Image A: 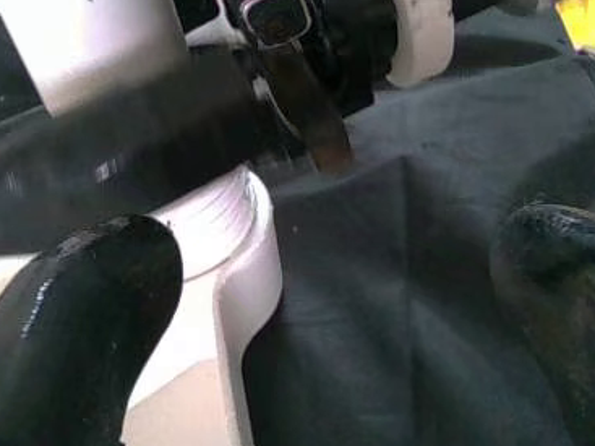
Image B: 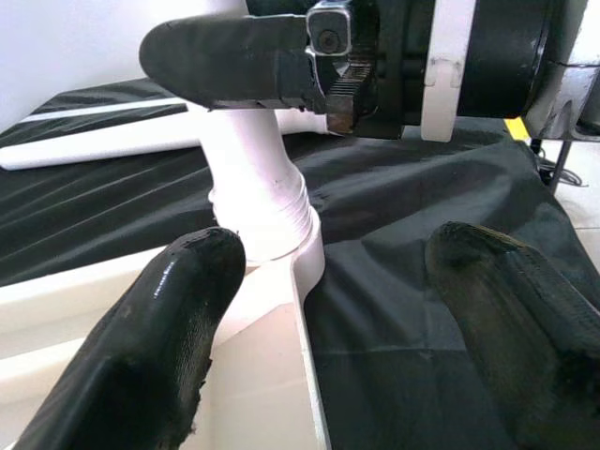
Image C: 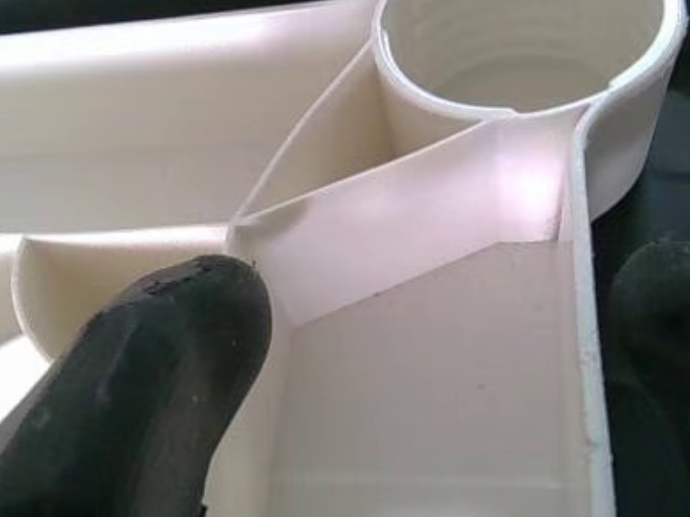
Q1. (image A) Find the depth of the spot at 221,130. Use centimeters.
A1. 12.1 centimetres

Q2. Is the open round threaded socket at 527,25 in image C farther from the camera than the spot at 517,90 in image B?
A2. yes

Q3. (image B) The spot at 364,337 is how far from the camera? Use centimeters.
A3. 23.3 centimetres

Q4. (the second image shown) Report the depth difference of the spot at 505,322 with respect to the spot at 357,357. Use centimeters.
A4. -15.5 centimetres

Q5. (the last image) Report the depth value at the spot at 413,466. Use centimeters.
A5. 15.5 centimetres

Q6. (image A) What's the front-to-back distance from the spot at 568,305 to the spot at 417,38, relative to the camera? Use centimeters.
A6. 4.8 centimetres

